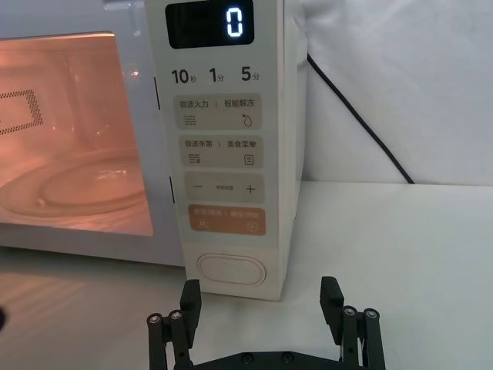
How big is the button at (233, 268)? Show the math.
Physical size ~ 5.6 cm
Opposite edges: (197, 265), (265, 272)
Size in the image = sqrt((265 - 197)**2 + (272 - 265)**2) = 68 px
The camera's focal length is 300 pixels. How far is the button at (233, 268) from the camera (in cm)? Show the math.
Depth = focal length * physical size / size in the image = 300 * 5.6 / 68 = 24.7 cm
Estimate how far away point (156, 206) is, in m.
0.238
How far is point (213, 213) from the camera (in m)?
0.227
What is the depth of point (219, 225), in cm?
23.0
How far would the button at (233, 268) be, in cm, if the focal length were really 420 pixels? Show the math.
Depth = focal length * physical size / size in the image = 420 * 5.6 / 68 = 34.6 cm
